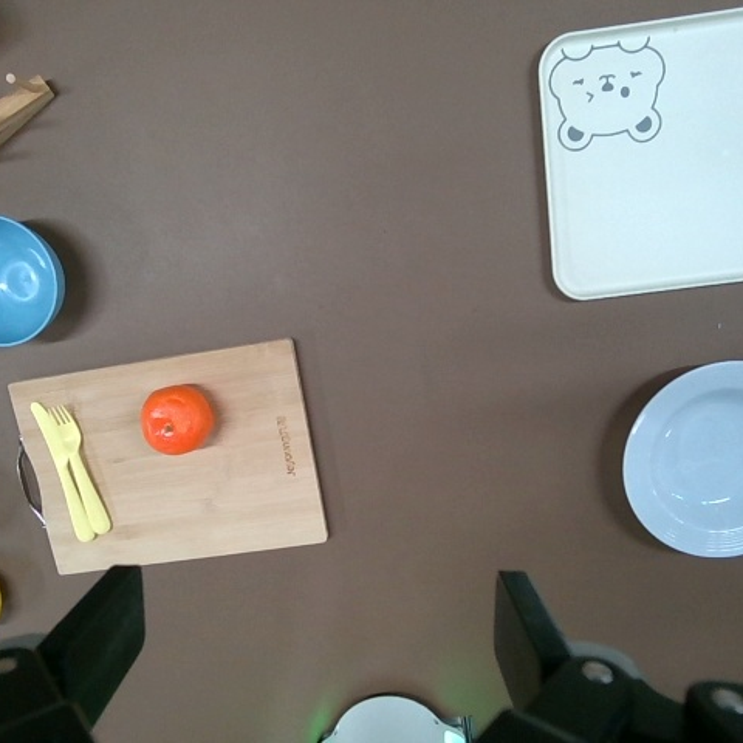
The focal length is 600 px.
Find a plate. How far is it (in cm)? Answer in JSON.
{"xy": [729, 452], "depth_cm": 66.5}
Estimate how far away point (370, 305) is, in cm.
65.7
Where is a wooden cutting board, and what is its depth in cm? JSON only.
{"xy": [245, 494], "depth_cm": 69.0}
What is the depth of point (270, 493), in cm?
68.8
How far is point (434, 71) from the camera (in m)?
0.612
